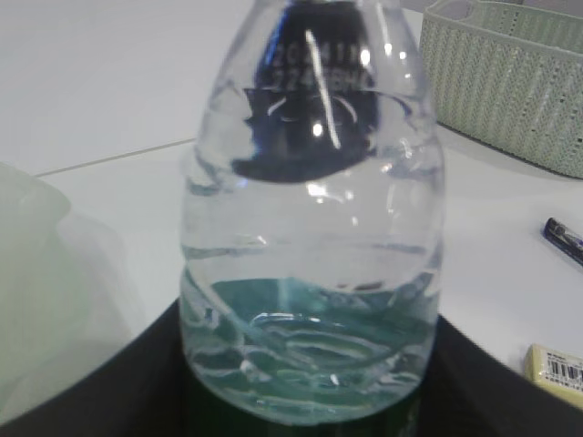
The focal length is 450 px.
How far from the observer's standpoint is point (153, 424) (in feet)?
0.254

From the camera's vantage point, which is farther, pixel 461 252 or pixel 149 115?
pixel 149 115

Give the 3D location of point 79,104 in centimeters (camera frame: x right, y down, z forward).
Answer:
(-18.9, -8.9, 40.3)

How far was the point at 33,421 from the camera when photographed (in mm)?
65

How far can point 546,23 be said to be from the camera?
461 mm

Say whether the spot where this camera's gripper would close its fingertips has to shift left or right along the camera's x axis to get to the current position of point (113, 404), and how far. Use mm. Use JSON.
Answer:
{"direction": "left", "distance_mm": 30}

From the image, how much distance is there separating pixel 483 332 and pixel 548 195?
168 millimetres

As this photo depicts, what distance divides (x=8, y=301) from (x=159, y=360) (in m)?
0.160

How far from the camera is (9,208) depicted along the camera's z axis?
0.235 metres

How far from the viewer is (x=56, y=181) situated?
306 millimetres

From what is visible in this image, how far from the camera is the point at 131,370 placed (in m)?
0.080

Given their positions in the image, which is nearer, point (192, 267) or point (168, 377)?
point (168, 377)

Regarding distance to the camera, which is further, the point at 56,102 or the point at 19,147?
the point at 56,102

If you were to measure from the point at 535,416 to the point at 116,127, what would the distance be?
0.374 metres

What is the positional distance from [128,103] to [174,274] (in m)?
0.234

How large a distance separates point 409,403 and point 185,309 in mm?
55

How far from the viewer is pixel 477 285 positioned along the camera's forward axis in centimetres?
25.1

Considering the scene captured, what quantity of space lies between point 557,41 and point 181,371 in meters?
0.507

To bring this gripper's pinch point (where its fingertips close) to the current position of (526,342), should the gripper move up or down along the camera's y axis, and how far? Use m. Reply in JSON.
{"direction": "down", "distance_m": 0.036}

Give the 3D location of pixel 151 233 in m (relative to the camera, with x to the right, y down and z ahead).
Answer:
(-0.084, 0.018, 0.268)

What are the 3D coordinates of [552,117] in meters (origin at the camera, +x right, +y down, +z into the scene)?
(0.198, -0.065, 0.343)

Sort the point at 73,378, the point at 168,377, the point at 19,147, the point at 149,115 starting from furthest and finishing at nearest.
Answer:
the point at 149,115
the point at 19,147
the point at 73,378
the point at 168,377

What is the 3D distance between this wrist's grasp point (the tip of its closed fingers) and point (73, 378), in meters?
0.120

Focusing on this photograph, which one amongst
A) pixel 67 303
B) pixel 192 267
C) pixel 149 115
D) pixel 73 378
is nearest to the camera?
pixel 73 378

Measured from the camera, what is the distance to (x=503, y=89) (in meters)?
0.362

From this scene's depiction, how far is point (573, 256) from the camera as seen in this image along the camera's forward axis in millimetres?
277

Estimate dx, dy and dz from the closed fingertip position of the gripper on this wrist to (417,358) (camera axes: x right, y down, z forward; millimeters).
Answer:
(25, 1, -25)
